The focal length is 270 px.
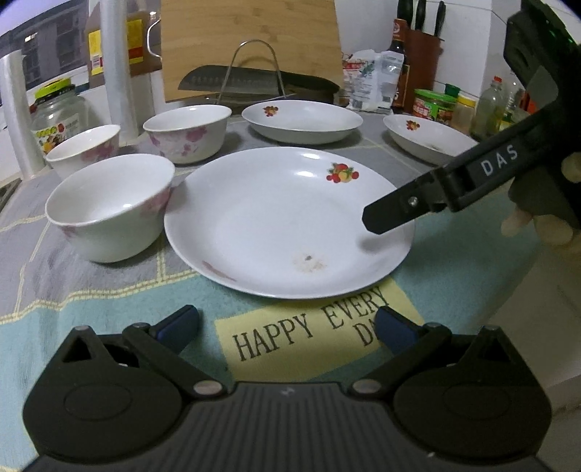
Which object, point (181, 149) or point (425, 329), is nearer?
point (425, 329)

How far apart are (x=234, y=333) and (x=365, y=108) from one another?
551 millimetres

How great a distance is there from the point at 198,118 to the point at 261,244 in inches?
9.35

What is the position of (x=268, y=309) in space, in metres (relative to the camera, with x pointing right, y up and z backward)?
(-0.012, -0.040, -0.157)

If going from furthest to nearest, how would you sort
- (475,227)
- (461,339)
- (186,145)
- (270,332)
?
(186,145), (475,227), (270,332), (461,339)

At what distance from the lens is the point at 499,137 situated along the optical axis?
3.29 inches

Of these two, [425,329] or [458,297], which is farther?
[458,297]

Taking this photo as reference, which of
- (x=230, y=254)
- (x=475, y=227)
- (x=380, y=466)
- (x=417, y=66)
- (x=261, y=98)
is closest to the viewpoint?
(x=380, y=466)

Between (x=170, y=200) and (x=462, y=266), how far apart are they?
23.4 cm

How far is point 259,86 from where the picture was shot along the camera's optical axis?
0.418 meters

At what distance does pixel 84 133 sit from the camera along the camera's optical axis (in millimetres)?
281

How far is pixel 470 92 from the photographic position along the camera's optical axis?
1.558 ft

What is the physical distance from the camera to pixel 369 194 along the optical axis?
226 mm

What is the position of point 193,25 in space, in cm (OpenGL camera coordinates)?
(-16.3, 37.4, -33.1)

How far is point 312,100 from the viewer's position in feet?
1.624

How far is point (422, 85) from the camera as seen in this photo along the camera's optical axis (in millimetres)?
533

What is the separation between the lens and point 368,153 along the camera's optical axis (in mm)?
343

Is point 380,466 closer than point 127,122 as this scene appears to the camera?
Yes

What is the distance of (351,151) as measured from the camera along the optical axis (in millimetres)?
341

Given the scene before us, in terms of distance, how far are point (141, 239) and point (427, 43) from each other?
27.82 inches

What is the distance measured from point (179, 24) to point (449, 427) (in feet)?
1.787

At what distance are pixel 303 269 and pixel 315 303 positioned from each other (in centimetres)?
2.5

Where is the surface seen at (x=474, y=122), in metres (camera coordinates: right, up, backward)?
(0.440, 0.286, -0.481)
